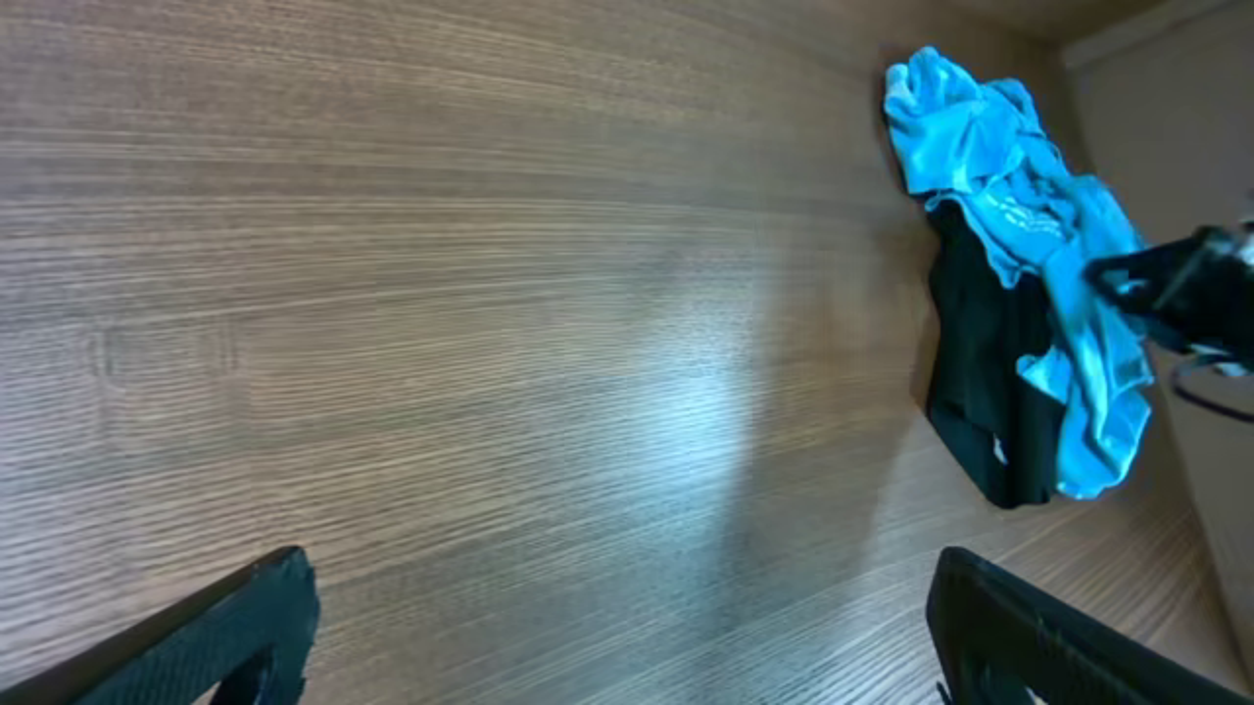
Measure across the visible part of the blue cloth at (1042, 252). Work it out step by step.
Physical size ~ 34.4 cm
Opposite edges: (946, 59), (1138, 443)
Size in the image = sqrt((1138 - 946)**2 + (443 - 59)**2) = 429 px
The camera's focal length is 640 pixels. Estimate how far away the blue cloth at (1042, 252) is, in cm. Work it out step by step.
Depth = focal length * physical size / size in the image = 640 * 34.4 / 429 = 51.3 cm
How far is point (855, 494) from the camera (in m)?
0.402
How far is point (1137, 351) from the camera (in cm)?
50.1
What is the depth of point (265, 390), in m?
0.235
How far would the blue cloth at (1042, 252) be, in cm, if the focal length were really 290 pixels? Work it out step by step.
Depth = focal length * physical size / size in the image = 290 * 34.4 / 429 = 23.3 cm
